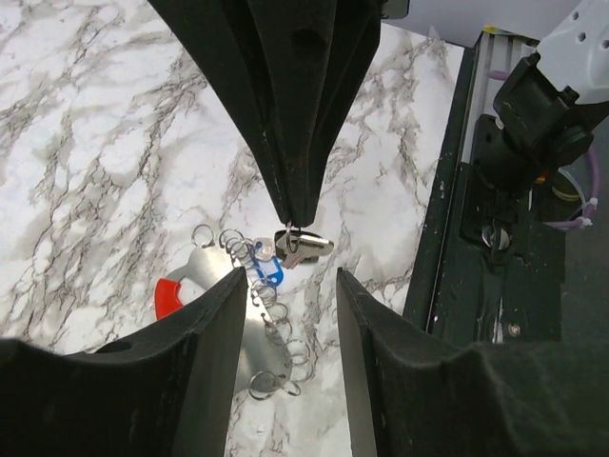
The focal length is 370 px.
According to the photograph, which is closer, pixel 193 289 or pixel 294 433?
pixel 294 433

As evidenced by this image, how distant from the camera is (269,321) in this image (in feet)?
1.082

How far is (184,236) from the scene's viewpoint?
14.34 inches

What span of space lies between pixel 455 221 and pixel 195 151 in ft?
0.978

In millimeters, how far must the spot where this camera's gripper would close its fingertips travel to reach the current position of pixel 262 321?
193

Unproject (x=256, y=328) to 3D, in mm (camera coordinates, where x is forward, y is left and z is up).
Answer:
(326, 44, -84)

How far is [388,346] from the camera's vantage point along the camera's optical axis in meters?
0.076

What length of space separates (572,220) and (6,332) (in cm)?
57.5

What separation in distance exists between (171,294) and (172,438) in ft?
0.916

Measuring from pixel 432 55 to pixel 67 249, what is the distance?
1.768 ft

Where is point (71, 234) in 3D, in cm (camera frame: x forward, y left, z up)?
(35.3, 22.5, -0.2)

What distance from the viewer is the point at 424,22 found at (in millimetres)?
611

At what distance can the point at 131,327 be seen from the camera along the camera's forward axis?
31.7 cm

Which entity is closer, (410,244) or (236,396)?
(236,396)

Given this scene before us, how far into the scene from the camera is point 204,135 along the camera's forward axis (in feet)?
1.409

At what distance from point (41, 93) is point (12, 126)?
5.5 centimetres

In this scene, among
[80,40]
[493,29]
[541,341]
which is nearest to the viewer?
[541,341]

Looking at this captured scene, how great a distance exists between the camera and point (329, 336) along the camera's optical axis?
0.332 m

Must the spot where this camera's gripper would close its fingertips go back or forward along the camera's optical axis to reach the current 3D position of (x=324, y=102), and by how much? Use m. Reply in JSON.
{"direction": "back", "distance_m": 0.027}

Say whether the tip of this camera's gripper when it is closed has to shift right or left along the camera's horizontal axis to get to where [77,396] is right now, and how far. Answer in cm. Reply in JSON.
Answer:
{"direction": "left", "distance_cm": 2.1}

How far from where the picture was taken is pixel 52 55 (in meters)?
0.468

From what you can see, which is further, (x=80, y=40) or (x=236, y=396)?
(x=80, y=40)

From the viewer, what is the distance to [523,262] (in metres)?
0.388

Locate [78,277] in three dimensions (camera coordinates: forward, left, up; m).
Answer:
(0.334, 0.206, -0.040)

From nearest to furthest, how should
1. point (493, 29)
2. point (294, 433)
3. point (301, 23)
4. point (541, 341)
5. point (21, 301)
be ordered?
point (301, 23), point (294, 433), point (21, 301), point (541, 341), point (493, 29)

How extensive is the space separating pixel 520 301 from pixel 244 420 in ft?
0.924

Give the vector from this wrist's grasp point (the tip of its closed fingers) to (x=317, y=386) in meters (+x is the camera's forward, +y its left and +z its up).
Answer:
(0.161, -0.015, -0.109)
